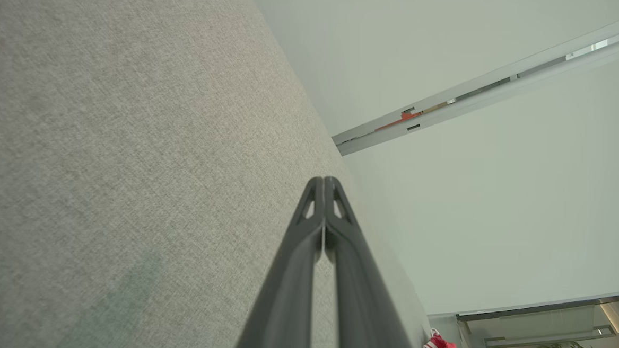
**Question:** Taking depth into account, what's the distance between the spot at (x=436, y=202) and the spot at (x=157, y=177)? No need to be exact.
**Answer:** 33 in

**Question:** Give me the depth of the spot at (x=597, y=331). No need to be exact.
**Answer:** 107 in

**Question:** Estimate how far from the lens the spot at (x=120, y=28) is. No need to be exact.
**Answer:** 7 in

